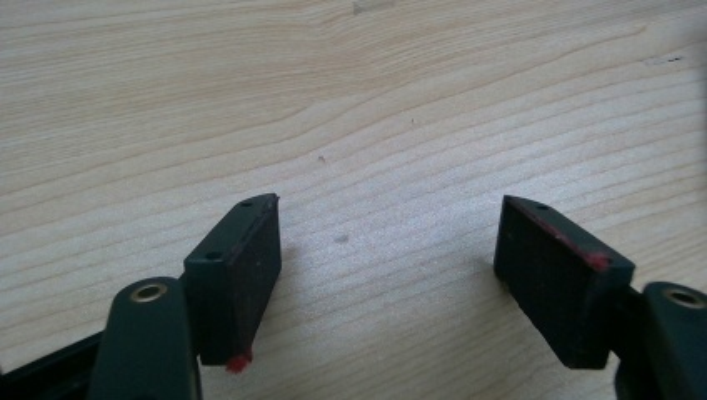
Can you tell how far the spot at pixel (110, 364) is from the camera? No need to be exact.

The camera is 0.05m from the spot at pixel (110, 364).

